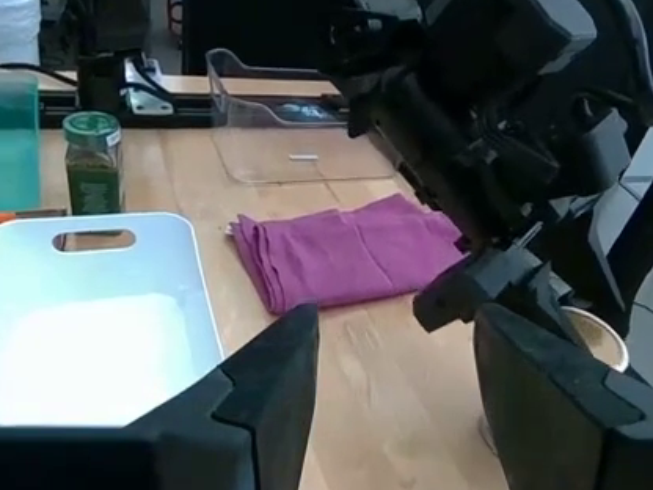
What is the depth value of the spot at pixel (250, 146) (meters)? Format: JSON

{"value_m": 0.588}

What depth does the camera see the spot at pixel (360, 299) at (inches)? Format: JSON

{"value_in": 18.5}

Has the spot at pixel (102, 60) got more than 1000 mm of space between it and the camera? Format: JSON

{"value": false}

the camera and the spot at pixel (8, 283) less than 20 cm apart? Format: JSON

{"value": false}

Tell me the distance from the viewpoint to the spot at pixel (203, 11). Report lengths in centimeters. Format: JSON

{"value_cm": 139.0}

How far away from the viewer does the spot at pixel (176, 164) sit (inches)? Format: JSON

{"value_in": 24.1}

